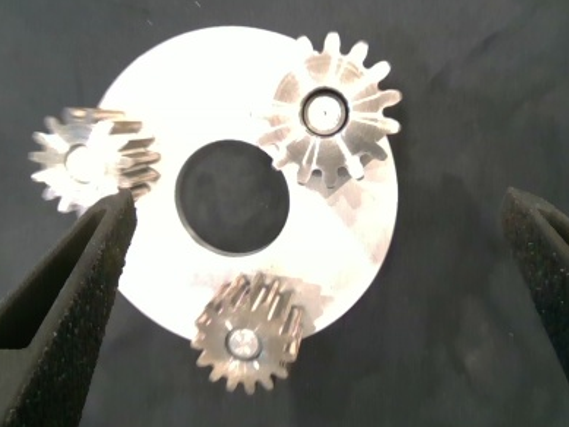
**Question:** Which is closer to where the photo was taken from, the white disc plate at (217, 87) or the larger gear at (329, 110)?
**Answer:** Looks like the larger gear.

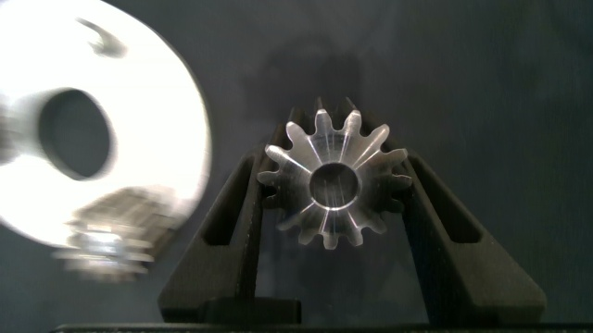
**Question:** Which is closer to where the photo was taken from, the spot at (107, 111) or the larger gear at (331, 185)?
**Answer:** Looks like the larger gear at (331, 185).

